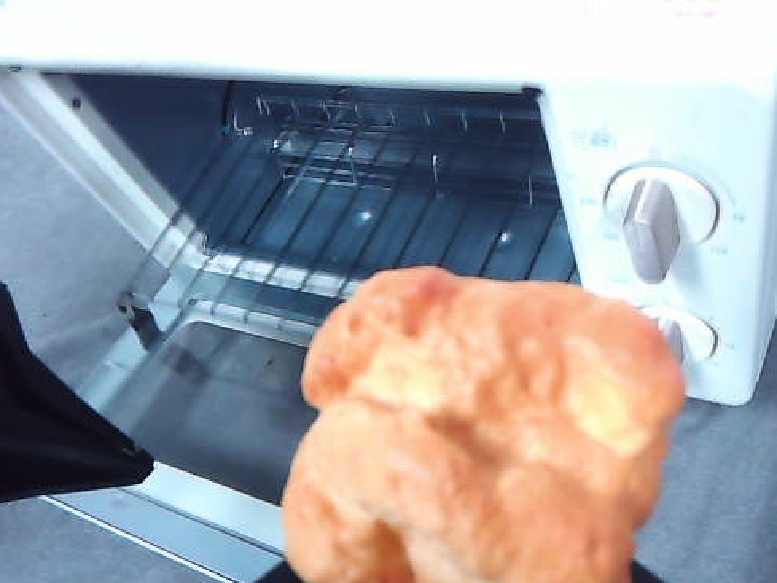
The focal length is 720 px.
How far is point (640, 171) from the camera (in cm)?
22.4
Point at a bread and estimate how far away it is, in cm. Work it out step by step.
Position in the image: (475, 478)
Opposite edges: (286, 490), (633, 544)
Size in the image = sqrt((633 - 286)^2 + (544 - 490)^2) = 351 px
Physical size ≈ 4.3 cm
Distance = focal length * physical size / size in the image = 720 * 4.3 / 351 = 8.8 cm
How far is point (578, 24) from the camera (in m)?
0.211
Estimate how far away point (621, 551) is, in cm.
8.5
